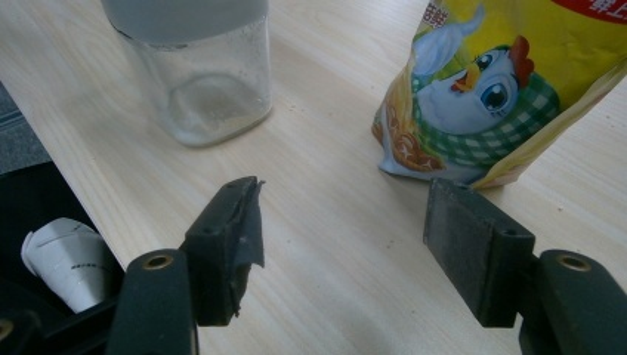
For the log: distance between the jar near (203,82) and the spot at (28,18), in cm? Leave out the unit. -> 25.5
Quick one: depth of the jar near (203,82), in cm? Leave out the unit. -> 16.7
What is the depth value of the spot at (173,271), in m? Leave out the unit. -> 0.062
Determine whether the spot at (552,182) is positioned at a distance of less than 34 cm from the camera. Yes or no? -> Yes
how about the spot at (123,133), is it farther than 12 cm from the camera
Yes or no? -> Yes
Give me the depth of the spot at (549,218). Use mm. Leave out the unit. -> 176
